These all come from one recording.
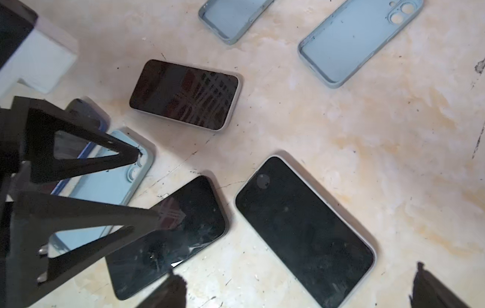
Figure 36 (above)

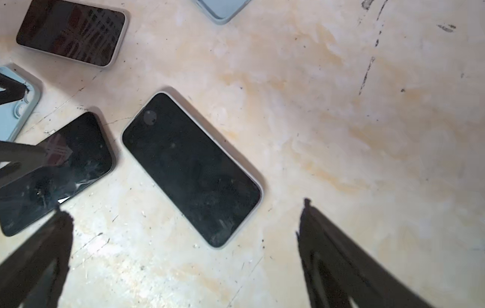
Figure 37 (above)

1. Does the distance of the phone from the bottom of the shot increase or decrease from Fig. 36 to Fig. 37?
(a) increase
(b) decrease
a
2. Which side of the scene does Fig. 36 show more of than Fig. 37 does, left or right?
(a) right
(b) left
b
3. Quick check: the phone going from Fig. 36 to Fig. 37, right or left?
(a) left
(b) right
a
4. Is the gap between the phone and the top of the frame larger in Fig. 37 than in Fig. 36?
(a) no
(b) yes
a
